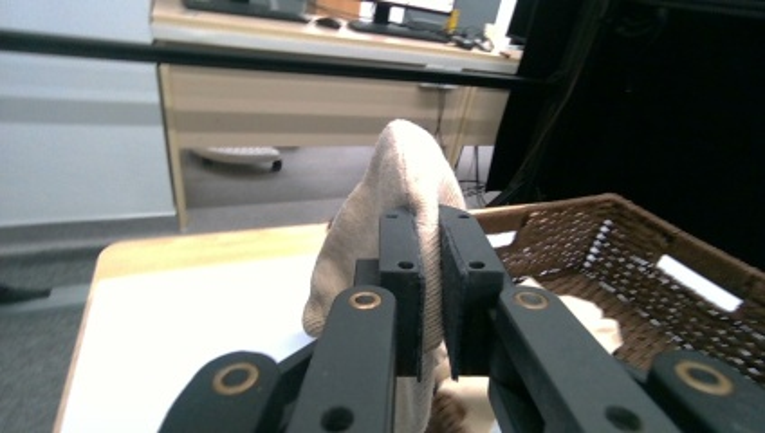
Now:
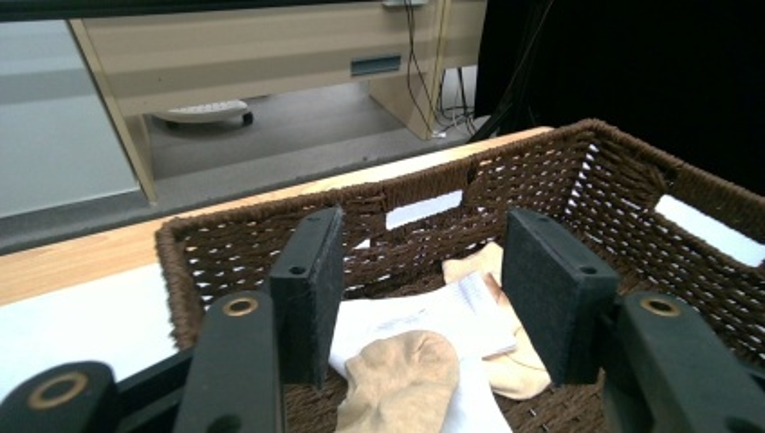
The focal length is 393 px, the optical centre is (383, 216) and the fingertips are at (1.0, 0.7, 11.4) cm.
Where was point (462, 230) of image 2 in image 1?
[511, 263]
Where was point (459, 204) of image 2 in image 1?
[511, 243]
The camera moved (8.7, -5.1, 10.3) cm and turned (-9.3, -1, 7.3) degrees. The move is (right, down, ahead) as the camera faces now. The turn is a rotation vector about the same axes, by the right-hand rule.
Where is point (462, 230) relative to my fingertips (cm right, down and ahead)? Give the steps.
Same point in image 1: (511, 263)
Lens distortion: small
With the camera's turn undone = (511, 263) rotated by (9.3, 1, -7.3) degrees = (519, 182)
Shift in x = 519 - 462 = 57 px
Pixels from centre = 519 - 383 = 136 px
Depth = (focal length * move right - pixels from centre * move ahead) / shift = (393 * 8.7 - 136 * 10.3) / 57 = (3419.1 - 1400.8) / 57 = 2018.3 / 57 = 35.4 cm
Right of the camera = (x - centre x) * depth / focal length = (462 - 383) * 35.4 / 393 = 7.1 cm
Down from the camera = (y - centre y) * depth / focal length = (230 - 216) * 35.4 / 393 = 1.3 cm
From the fingertips = (right, down, depth) - fingertips = (7.1, 1.3, 35.4) - (1.0, 0.7, 11.4) = (6.1, 0.6, 24.0) cm
Between the fingers? no
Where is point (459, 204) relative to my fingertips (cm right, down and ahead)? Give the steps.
Same point in image 1: (511, 243)
Lens distortion: small
With the camera's turn undone = (511, 243) rotated by (9.3, 1, -7.3) degrees = (518, 162)
Shift in x = 518 - 459 = 59 px
Pixels from centre = 518 - 383 = 135 px
Depth = (focal length * move right - pixels from centre * move ahead) / shift = (393 * 8.7 - 135 * 10.3) / 59 = (3419.1 - 1390.5) / 59 = 2028.6 / 59 = 34.4 cm
Right of the camera = (x - centre x) * depth / focal length = (459 - 383) * 34.4 / 393 = 6.7 cm
Down from the camera = (y - centre y) * depth / focal length = (204 - 216) * 34.4 / 393 = -1.1 cm
From the fingertips = (right, down, depth) - fingertips = (6.7, -1.1, 34.4) - (1.0, 0.7, 11.4) = (5.7, -1.8, 23.0) cm
Between the fingers? no
